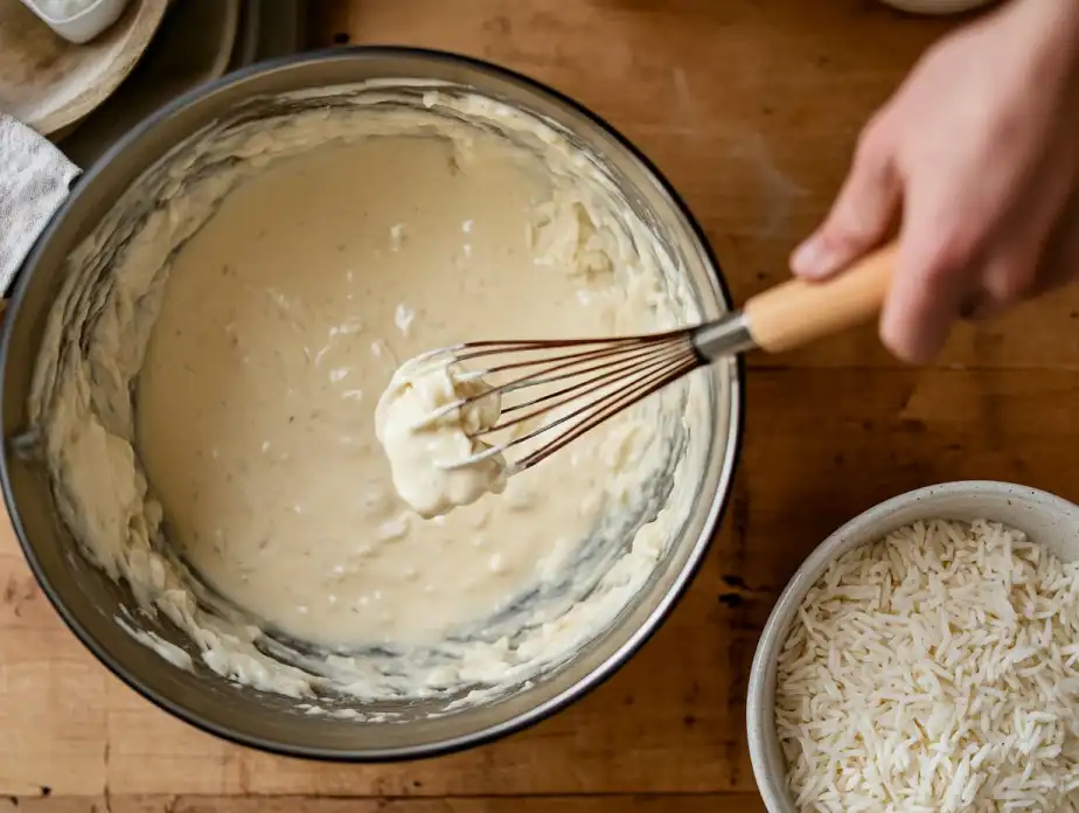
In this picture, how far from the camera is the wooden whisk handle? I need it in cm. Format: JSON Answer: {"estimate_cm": 52.4}
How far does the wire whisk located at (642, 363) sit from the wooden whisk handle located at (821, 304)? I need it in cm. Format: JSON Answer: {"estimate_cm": 9.9}
